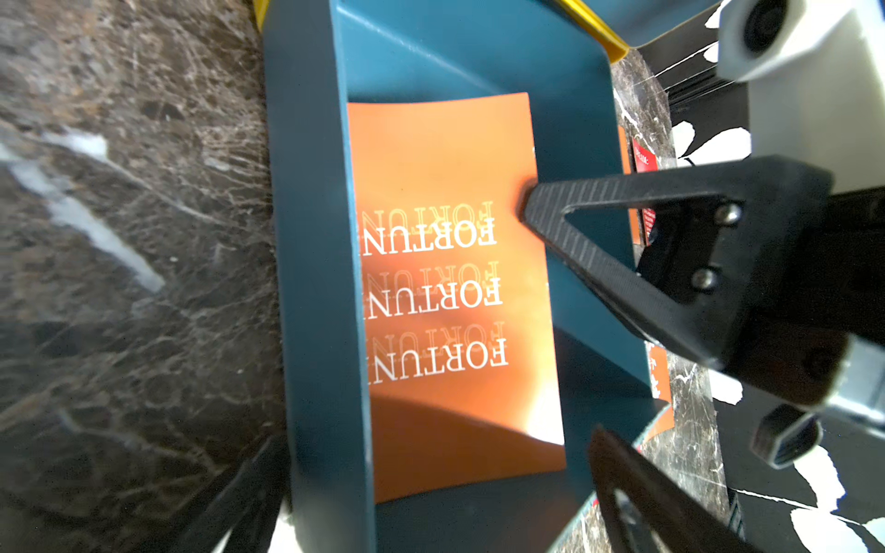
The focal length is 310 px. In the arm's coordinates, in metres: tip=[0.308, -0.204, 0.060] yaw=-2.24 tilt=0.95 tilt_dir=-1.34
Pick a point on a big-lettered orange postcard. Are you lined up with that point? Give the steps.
Big-lettered orange postcard: at (456, 296)
Going straight down, the gripper lands at: (408, 434)
Error right in the picture ~ 0.013 m
Error up in the picture ~ 0.043 m
Picture right, in the arm's axes = (cos(yaw), sin(yaw)) = (cos(-2.24), sin(-2.24)) = (-0.620, -0.784)
Picture up, in the arm's axes = (-sin(yaw), cos(yaw)) = (0.784, -0.620)
Move = error right * picture right + error up * picture up = 0.013 * (-0.620, -0.784) + 0.043 * (0.784, -0.620) = (0.026, -0.037) m
Target = tip + move = (0.308, -0.204) + (0.026, -0.037) = (0.334, -0.241) m
Length of the move = sqrt(0.026**2 + (-0.037)**2) = 0.045 m
Lined up (within 0.02 m)? 0.045 >= 0.02, so no
